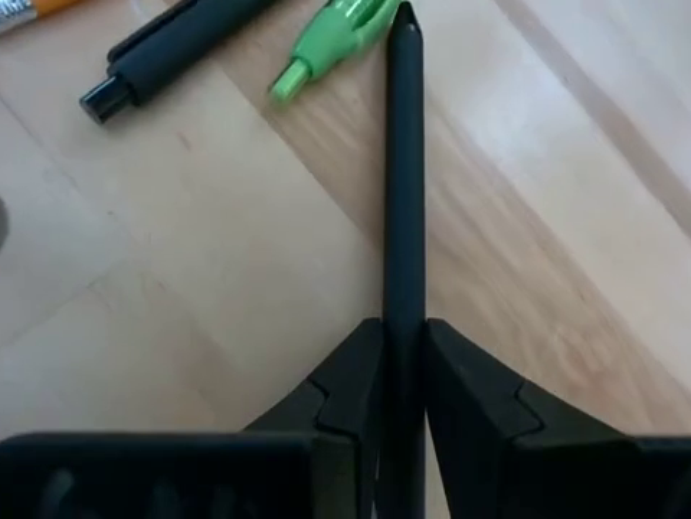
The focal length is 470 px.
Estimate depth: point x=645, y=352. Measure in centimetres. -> 11.1 centimetres
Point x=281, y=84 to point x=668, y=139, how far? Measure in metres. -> 0.108 metres
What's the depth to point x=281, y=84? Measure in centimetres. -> 8.7 centimetres
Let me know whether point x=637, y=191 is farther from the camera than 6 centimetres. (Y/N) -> Y
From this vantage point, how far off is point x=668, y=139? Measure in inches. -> 4.9 inches
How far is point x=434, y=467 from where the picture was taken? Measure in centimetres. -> 8.9 centimetres
